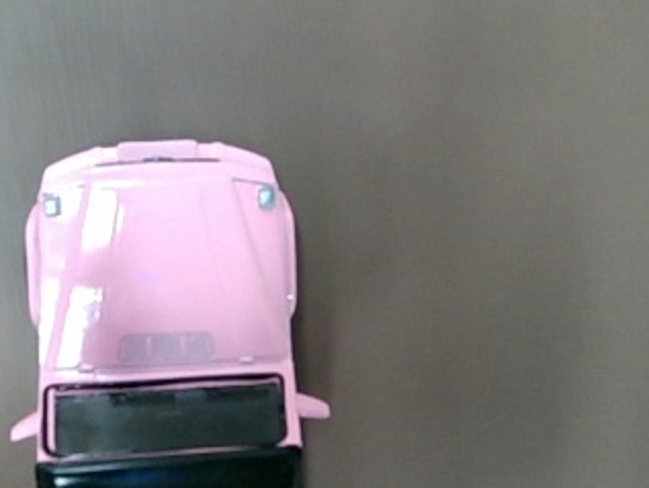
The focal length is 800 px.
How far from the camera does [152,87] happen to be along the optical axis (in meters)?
0.164

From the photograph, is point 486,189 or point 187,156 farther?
point 486,189

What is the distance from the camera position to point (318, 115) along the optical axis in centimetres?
17.2

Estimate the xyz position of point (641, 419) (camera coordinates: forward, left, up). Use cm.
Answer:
(19.2, -7.2, -4.0)

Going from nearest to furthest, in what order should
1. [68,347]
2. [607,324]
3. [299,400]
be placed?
[68,347] → [299,400] → [607,324]

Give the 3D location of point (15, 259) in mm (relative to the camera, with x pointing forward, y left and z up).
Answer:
(162, 66, -3)

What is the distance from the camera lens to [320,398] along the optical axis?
17.7 centimetres

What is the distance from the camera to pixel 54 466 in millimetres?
125

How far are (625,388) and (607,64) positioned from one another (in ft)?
0.240

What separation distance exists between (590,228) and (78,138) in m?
0.115

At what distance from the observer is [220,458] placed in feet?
0.425

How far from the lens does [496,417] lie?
0.186 m

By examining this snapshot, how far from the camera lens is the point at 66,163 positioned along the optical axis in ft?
0.464

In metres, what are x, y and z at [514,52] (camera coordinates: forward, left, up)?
(0.179, -0.041, 0.042)

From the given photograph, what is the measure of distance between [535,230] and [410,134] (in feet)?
0.117

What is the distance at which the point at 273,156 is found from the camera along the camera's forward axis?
171 millimetres

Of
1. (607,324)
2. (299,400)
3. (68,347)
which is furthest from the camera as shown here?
(607,324)

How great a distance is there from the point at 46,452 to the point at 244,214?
0.175 ft

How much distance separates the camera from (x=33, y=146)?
0.161 m

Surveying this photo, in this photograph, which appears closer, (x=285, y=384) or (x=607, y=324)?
(x=285, y=384)

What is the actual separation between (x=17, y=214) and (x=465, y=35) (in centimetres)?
10.4

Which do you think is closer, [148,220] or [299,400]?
[148,220]

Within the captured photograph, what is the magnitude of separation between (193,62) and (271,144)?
0.024 meters
